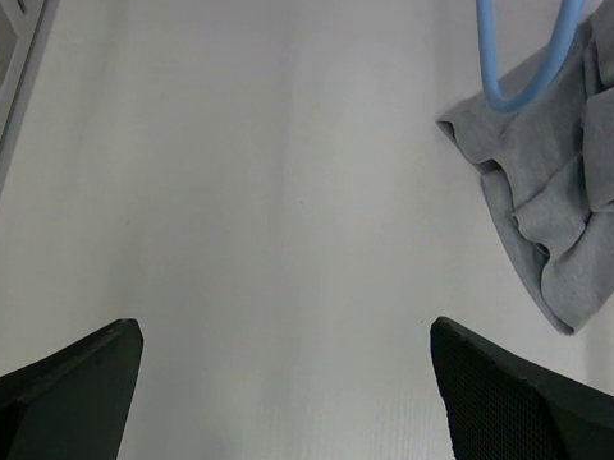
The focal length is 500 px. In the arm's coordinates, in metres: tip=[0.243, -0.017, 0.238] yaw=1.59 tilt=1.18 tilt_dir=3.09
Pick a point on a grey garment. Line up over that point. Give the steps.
Grey garment: at (580, 170)
Spot straight below the gripper: (230, 385)
Error right in the image: about 0.303 m
Error up in the image: about 0.188 m
Image right, in the arm's axes = (cos(yaw), sin(yaw)) = (cos(1.59), sin(1.59)) = (-0.019, 1.000)
Image up, in the arm's axes = (-sin(yaw), cos(yaw)) = (-1.000, -0.019)
Move = error right * image right + error up * image up = 0.303 * (-0.019, 1.000) + 0.188 * (-1.000, -0.019) = (-0.194, 0.299) m
New position = tip + move = (0.243, -0.017) + (-0.194, 0.299) = (0.049, 0.282) m
Distance to move = sqrt((-0.194)^2 + 0.299^2) = 0.356 m
Already lined up (within 0.02 m)? 0.356 >= 0.02, so no
